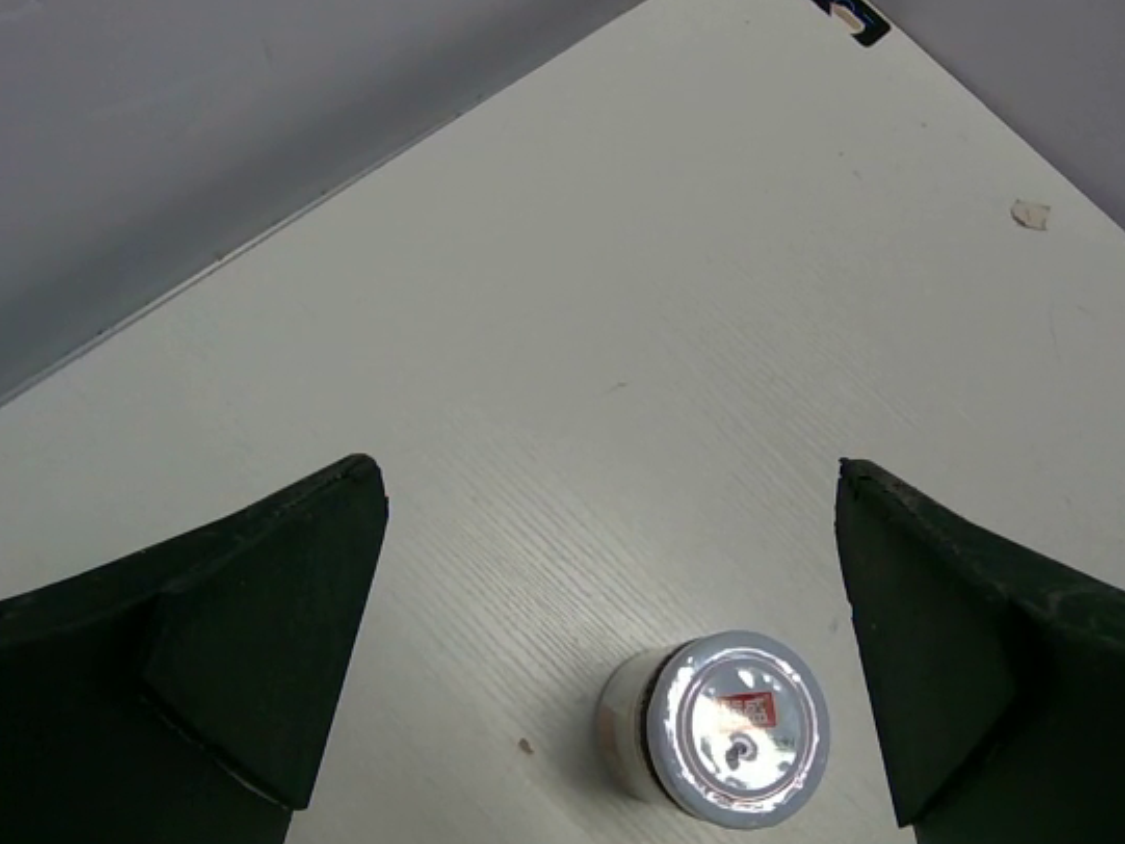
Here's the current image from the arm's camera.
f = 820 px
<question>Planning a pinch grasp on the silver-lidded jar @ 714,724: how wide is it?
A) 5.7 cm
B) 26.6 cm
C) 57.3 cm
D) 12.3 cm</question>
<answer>A)</answer>
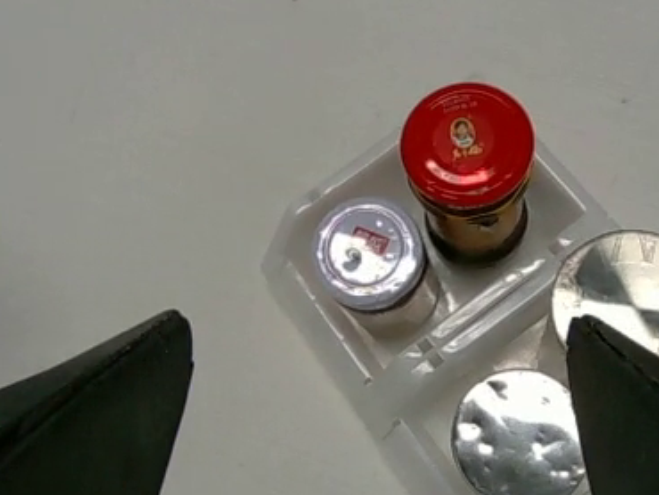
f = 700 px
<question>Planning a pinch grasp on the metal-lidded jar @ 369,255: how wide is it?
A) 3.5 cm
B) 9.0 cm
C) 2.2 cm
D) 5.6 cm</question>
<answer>D)</answer>
